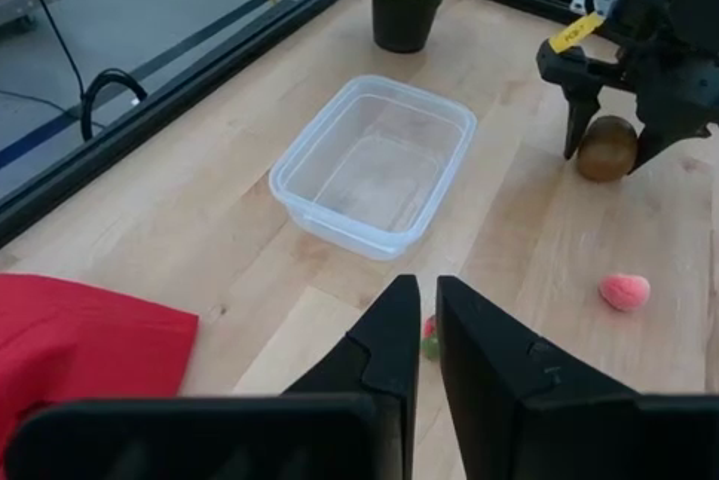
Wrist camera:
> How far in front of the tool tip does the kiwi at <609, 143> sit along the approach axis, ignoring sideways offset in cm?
33 centimetres
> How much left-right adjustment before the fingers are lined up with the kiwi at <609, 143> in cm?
right by 19 centimetres
